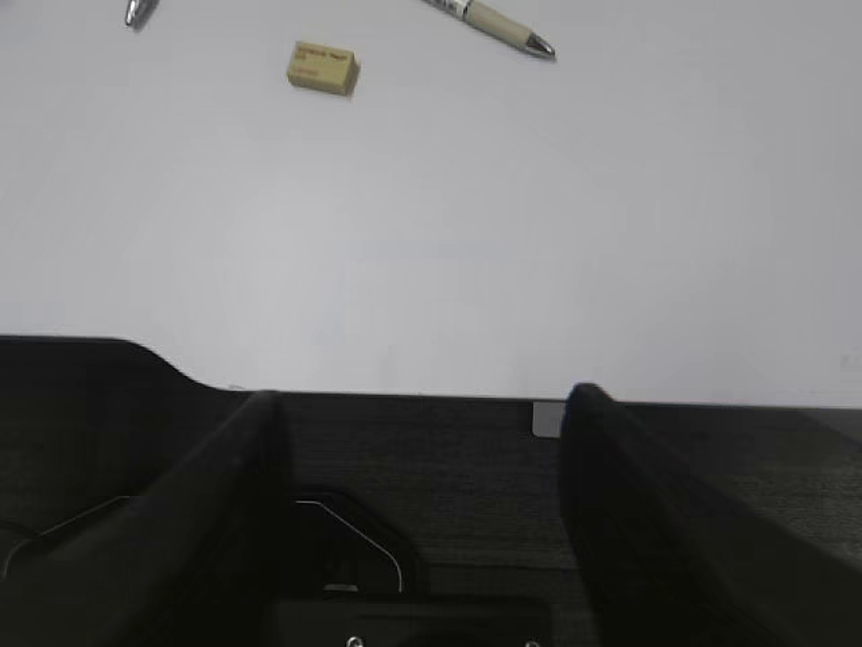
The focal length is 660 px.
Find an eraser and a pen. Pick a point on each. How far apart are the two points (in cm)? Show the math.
Eraser: at (321, 68), depth ≈ 35.0 cm
Pen: at (528, 43), depth ≈ 35.5 cm
Offset across the image ≈ 11.1 cm
Depth offset = 35.5 - 35.0 = 0.5 cm
Straight-line distance = √(offset across the image² + depth offset²) = √(11.1² + 0.5²) = 11.1 cm
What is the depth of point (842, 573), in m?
0.067
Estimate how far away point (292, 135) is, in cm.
35.2
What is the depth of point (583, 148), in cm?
34.6
